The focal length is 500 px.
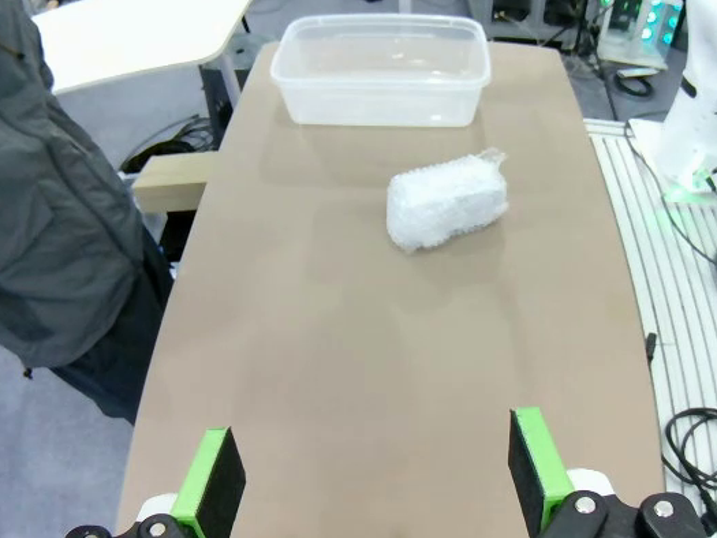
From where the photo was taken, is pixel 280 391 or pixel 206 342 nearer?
pixel 280 391

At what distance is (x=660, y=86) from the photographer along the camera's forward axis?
2.277m

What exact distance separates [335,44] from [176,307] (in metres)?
0.538

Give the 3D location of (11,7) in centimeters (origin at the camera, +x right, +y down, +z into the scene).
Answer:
(-43.6, -33.5, 45.2)

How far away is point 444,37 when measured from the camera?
0.794 m

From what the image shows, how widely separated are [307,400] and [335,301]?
12.8 centimetres

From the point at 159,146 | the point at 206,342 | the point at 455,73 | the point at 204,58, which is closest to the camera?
the point at 206,342

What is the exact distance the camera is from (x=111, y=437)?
1.400 metres

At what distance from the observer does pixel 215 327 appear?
1.913 feet

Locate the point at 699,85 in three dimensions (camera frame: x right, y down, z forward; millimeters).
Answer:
(593, -330, 682)

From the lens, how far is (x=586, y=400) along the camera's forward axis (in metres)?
0.501

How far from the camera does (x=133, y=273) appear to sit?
2.425ft

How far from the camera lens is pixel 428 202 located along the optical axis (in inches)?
22.50

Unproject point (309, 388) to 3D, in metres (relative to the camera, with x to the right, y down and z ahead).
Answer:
(-0.054, 0.131, 0.533)

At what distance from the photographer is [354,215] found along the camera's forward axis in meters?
0.667

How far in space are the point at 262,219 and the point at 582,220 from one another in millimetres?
443

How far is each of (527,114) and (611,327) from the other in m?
0.398

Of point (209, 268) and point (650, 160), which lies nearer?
point (209, 268)

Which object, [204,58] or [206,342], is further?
[204,58]

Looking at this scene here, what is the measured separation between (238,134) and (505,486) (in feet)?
2.133

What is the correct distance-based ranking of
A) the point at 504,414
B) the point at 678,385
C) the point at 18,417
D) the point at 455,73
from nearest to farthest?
1. the point at 504,414
2. the point at 678,385
3. the point at 455,73
4. the point at 18,417

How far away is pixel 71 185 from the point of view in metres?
0.604

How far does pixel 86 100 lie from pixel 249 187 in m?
2.504
